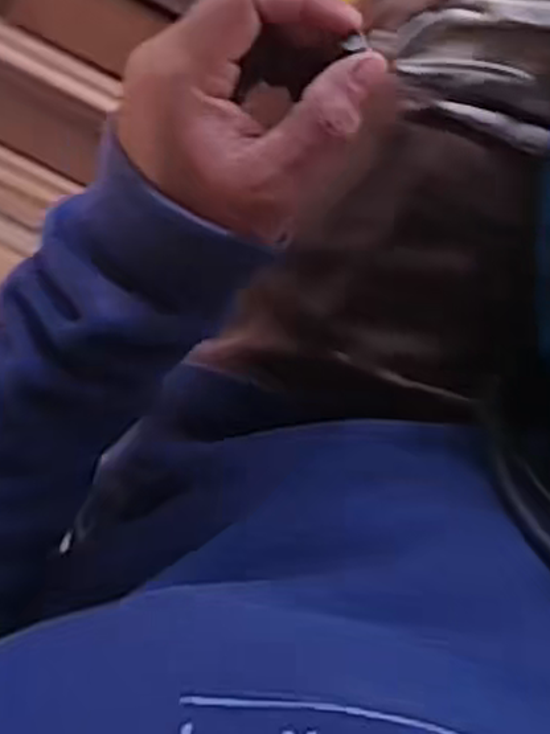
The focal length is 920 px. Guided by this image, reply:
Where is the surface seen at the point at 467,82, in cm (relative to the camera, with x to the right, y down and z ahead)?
(8.1, -11.9, 37.5)

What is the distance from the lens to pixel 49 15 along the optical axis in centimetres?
81.7

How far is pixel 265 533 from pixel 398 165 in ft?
0.51

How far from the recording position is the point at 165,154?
0.30m

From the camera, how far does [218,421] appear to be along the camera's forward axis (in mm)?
462

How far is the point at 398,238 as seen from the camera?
15.47 inches

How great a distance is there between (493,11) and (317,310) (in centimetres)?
14.7

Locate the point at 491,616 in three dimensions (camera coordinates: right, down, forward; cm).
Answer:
(7.1, 7.8, 33.3)

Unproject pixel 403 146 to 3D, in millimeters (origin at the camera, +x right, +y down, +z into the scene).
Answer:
(55, -94, 382)

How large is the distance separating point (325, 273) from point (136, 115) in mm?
128

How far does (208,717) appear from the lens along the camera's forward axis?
26.1cm

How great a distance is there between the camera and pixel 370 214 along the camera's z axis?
390 millimetres

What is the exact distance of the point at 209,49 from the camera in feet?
0.94

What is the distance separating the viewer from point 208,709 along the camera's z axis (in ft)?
0.86

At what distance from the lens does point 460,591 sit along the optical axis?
34.2cm
